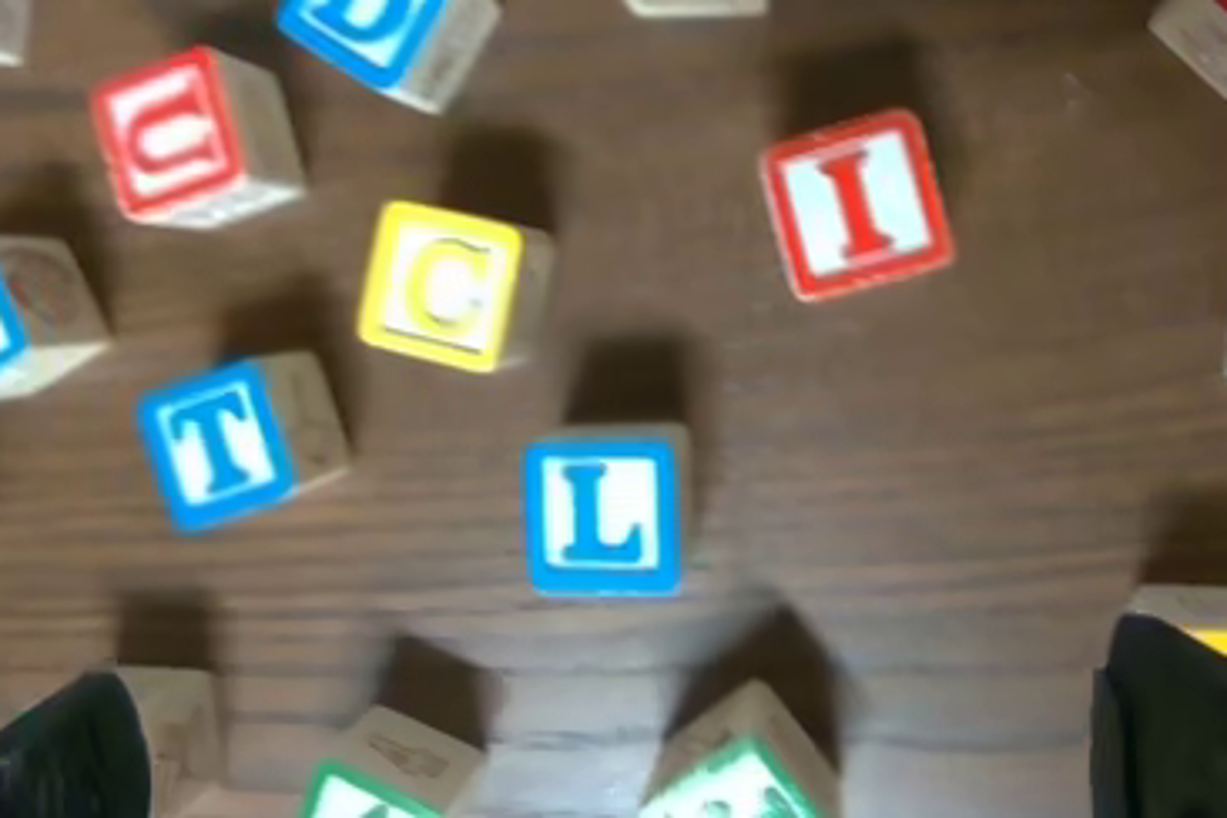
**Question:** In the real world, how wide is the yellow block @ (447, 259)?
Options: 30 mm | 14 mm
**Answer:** 30 mm

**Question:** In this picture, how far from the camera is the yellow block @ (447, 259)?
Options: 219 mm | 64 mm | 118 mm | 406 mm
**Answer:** 219 mm

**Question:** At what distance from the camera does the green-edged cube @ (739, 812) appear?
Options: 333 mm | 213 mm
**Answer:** 213 mm

